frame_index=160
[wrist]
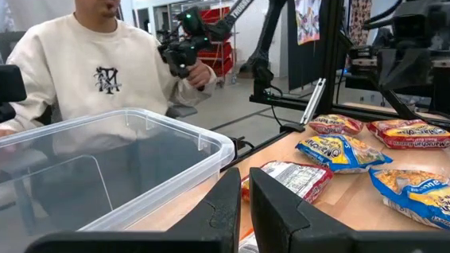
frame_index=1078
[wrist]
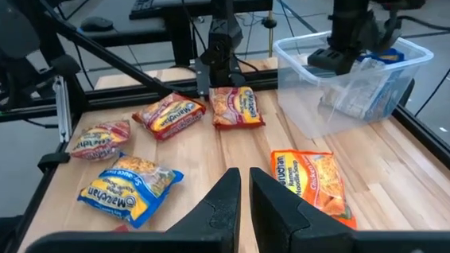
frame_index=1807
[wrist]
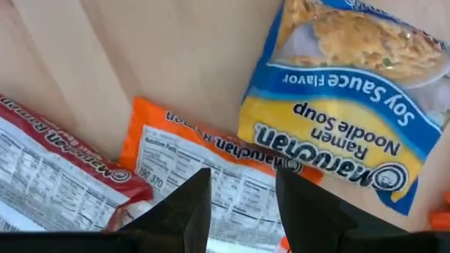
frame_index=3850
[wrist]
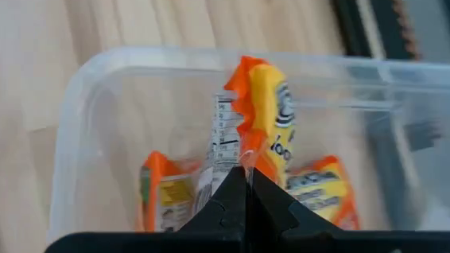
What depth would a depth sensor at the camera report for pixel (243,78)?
around 12.1 cm
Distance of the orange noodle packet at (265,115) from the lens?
around 11.4 cm
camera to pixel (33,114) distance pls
around 26.1 cm
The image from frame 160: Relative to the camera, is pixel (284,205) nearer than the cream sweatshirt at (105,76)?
yes
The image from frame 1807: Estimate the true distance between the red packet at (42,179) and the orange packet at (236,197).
around 13.4 cm
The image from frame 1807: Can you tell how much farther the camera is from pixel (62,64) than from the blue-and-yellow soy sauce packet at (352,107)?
around 3.9 cm
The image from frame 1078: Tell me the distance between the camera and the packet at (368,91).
around 50.2 cm
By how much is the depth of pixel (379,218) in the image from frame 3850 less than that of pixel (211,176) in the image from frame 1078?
20.6 cm
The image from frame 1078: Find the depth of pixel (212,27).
around 57.5 cm
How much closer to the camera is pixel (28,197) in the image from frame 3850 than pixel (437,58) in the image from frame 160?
13.2 cm
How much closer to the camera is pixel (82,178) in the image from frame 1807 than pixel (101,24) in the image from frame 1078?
75.3 cm
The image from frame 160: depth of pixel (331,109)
around 77.4 cm
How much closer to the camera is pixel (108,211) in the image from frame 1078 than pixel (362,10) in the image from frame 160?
467.0 cm
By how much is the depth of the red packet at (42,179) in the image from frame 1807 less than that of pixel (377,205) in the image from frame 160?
20.0 cm
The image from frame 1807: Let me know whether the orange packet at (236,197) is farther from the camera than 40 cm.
no
